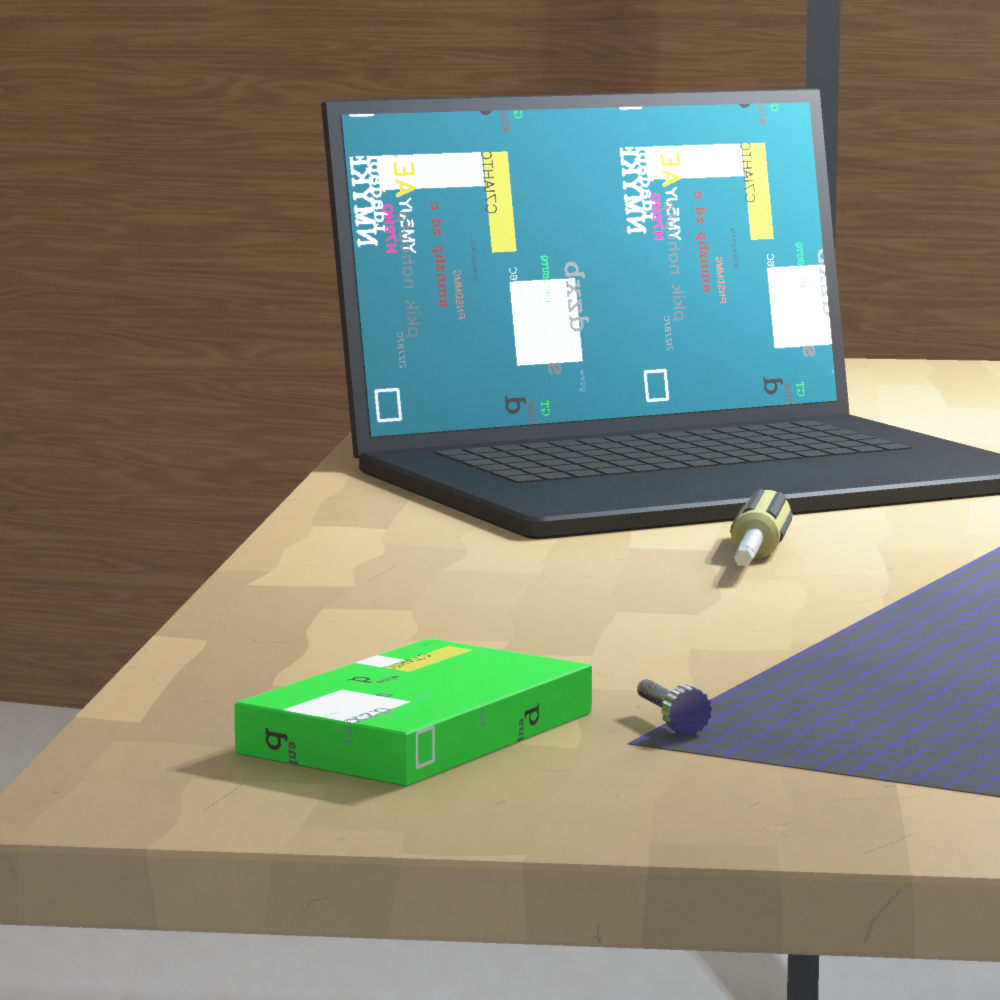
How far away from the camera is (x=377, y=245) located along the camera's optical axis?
177.9cm

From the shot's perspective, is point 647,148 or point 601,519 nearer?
point 601,519

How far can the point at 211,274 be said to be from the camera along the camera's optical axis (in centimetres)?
417.3

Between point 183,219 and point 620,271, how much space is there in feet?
7.852

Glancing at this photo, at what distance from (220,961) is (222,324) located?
46.00 inches

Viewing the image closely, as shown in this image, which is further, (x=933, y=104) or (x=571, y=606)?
(x=933, y=104)

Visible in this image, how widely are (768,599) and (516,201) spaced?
46.5 cm

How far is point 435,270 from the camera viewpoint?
1795 millimetres

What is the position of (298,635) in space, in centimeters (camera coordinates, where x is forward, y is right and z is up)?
(135.8, -9.2, -6.2)

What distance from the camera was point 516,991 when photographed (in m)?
3.200

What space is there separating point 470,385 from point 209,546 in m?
2.482

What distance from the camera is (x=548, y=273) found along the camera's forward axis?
5.997ft

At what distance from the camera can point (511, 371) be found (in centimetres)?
181.4

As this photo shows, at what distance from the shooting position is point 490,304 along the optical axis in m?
1.810

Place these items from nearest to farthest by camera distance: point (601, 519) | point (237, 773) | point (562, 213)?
1. point (237, 773)
2. point (601, 519)
3. point (562, 213)

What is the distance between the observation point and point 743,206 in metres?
1.890

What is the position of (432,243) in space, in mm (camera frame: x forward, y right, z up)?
(1795, -41, 154)
